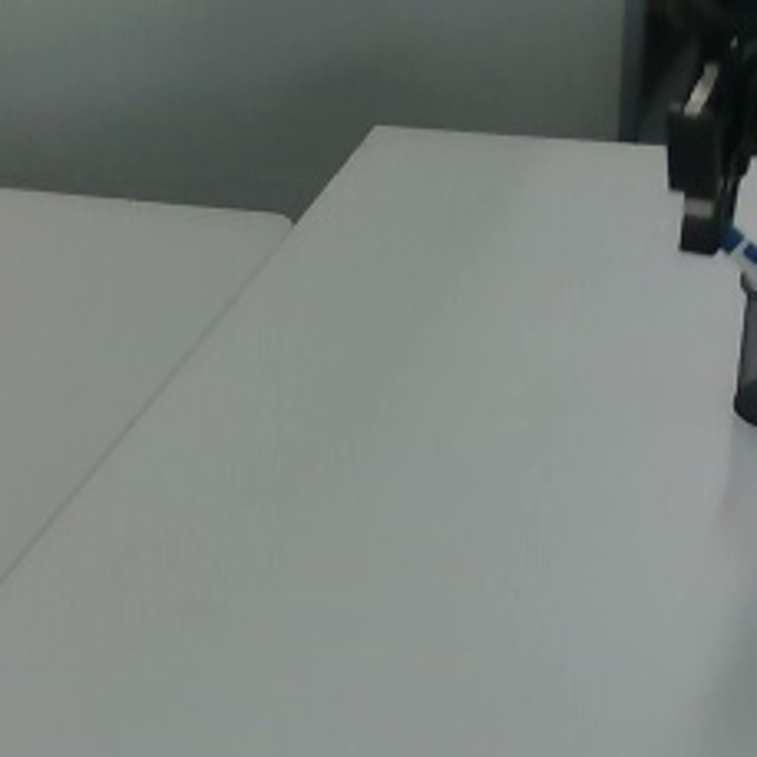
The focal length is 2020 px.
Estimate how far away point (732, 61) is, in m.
1.06
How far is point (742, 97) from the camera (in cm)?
108.3
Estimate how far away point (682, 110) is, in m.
1.06
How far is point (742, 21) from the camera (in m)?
1.05
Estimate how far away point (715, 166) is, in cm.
108.1
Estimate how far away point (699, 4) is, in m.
1.05
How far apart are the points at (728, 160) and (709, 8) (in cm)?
8.6
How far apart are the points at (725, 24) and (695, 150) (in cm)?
6.5
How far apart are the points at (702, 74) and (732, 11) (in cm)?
3.6
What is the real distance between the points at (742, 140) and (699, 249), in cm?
6.6
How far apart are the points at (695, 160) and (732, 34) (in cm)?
6.6
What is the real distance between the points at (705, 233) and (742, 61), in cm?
9.6
